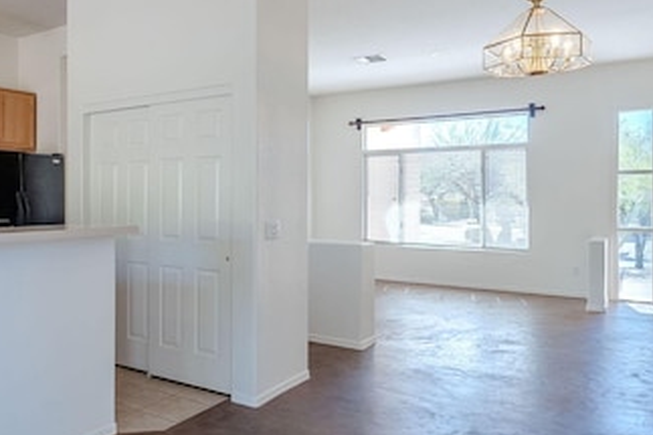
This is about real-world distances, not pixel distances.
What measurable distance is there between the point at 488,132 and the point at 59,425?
7.37 metres

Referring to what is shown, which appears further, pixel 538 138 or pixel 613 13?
pixel 538 138

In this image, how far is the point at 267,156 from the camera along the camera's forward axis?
148 inches

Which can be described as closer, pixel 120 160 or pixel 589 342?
pixel 120 160

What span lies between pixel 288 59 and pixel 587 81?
561 centimetres

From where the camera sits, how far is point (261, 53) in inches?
143

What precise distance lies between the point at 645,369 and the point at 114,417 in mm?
4033

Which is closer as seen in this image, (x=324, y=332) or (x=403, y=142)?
(x=324, y=332)

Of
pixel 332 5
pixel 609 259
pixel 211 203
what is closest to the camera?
pixel 211 203

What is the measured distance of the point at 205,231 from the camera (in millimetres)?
3848

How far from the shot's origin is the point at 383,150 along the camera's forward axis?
9.52m

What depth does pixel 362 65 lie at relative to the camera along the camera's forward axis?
7671 mm

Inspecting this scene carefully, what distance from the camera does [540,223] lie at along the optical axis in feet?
28.1

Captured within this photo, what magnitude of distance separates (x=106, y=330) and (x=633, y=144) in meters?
7.27

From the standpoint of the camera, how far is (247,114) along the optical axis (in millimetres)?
3614

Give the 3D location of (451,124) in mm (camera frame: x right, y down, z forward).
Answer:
(1716, -1355, 9046)

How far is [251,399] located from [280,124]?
5.74ft

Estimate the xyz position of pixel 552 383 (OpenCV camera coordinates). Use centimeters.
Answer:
(152, 115, 459)

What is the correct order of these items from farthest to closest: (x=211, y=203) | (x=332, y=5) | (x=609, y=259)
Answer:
(x=609, y=259) → (x=332, y=5) → (x=211, y=203)

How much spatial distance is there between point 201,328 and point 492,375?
86.4 inches

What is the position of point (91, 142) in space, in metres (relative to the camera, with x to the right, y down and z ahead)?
(-1.82, -0.58, 4.32)

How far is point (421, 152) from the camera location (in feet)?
30.4

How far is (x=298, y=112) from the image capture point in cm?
410
